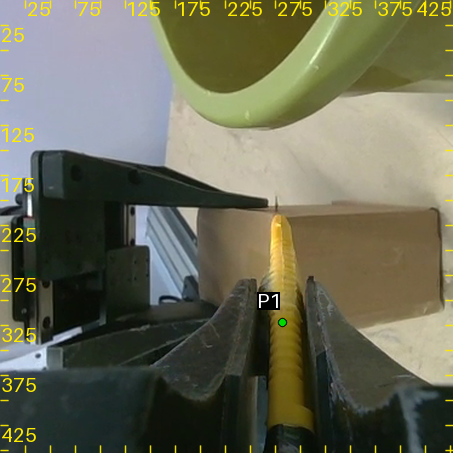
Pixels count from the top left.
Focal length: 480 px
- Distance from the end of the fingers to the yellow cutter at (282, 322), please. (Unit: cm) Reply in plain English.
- The gap is 3.8 cm.
